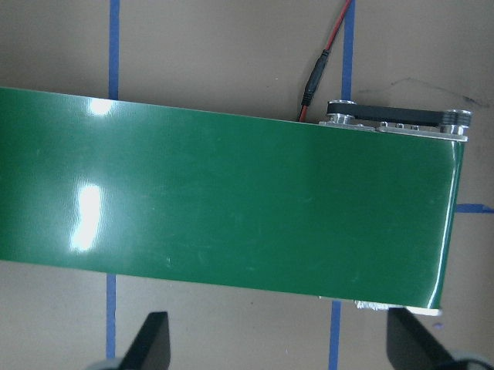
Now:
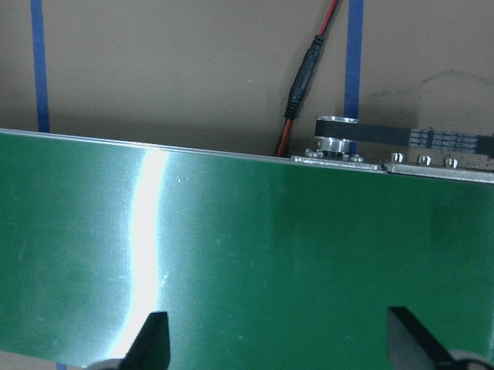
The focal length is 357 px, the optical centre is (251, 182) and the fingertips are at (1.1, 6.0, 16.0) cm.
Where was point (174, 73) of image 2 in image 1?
[221, 70]
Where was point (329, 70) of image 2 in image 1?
[331, 74]
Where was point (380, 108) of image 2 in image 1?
[364, 100]
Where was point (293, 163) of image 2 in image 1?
[319, 125]
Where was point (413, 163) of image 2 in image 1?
[394, 126]
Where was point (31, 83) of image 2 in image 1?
[105, 71]
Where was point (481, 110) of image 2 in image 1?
[427, 104]
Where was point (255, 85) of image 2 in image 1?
[280, 81]
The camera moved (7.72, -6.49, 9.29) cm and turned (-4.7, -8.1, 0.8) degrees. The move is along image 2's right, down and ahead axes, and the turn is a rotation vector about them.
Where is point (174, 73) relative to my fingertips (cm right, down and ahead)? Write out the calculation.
Same point in image 1: (221, 70)
Lens distortion: small
Corrected for the turn = (221, 70) rotated by (4.7, 8.1, -0.8) degrees = (270, 37)
Disparity in x = 270 - 174 = 96 px
Pixels from centre = 270 - 251 = 19 px
Depth = (focal length * move right - pixels from centre * move ahead) / disparity = (357 * 7.72 - 19 * 9.29) / 96 = (2756.04 - 176.51) / 96 = 2579.53 / 96 = 26.9 cm
Right of the camera = (x - centre x) * depth / focal length = (174 - 251) * 26.9 / 357 = -5.8 cm
Down from the camera = (y - centre y) * depth / focal length = (73 - 182) * 26.9 / 357 = -8.2 cm
From the fingertips = (right, down, depth) - fingertips = (-5.8, -8.2, 26.9) - (1.1, 6.0, 16.0) = (-6.9, -14.2, 10.9) cm
Between the fingers? no
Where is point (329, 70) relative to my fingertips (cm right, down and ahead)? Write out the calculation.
Same point in image 1: (331, 74)
Lens distortion: small
Corrected for the turn = (331, 74) rotated by (4.7, 8.1, -0.8) degrees = (388, 34)
Disparity in x = 388 - 329 = 59 px
Pixels from centre = 388 - 251 = 137 px
Depth = (focal length * move right - pixels from centre * move ahead) / disparity = (357 * 7.72 - 137 * 9.29) / 59 = (2756.04 - 1272.73) / 59 = 1483.31 / 59 = 25.1 cm
Right of the camera = (x - centre x) * depth / focal length = (329 - 251) * 25.1 / 357 = 5.5 cm
Down from the camera = (y - centre y) * depth / focal length = (70 - 182) * 25.1 / 357 = -7.9 cm
From the fingertips = (right, down, depth) - fingertips = (5.5, -7.9, 25.1) - (1.1, 6.0, 16.0) = (4.4, -13.9, 9.1) cm
Between the fingers? no
